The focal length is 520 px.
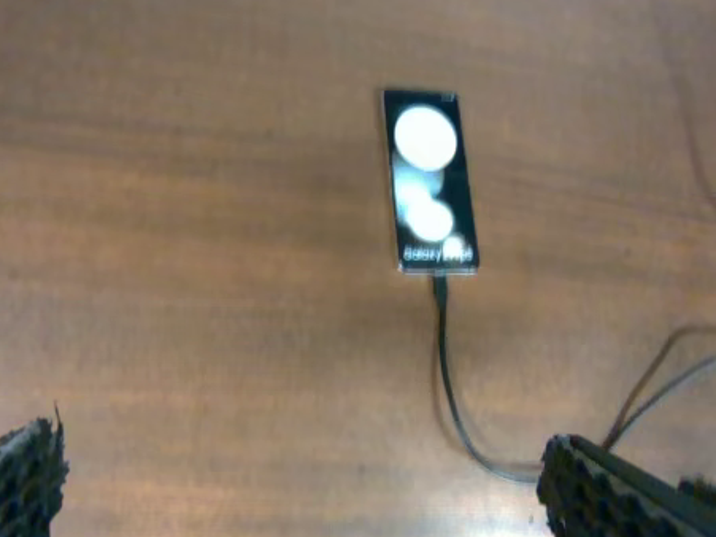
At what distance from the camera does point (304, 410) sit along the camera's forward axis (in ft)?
1.20

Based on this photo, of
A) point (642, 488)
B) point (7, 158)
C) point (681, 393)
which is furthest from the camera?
point (681, 393)

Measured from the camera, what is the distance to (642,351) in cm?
46.2

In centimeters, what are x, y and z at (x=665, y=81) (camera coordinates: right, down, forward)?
(31.7, -19.3, 56.0)

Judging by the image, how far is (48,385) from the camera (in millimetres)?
321

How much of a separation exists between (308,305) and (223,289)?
65mm

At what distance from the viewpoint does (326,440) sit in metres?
0.36

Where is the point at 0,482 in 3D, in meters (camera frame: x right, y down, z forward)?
(-0.053, 0.032, 0.072)

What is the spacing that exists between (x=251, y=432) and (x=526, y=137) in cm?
35.4

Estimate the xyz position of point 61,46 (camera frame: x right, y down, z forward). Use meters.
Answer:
(-0.232, -0.173, 0.383)

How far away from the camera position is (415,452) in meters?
0.38

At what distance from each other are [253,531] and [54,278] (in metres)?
0.22

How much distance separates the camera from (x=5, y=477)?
73 millimetres

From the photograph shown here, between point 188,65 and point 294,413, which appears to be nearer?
point 294,413

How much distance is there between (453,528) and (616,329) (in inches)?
8.71

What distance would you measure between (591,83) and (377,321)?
13.25 inches

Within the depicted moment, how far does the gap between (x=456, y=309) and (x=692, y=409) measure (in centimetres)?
23.0

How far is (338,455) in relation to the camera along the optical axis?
1.196 ft

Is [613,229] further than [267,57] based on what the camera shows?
Yes

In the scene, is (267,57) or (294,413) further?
(267,57)

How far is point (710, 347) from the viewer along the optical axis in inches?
19.09

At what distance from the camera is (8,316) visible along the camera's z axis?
324 mm

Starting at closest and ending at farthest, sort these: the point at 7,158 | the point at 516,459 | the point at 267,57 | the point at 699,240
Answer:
the point at 7,158
the point at 516,459
the point at 267,57
the point at 699,240
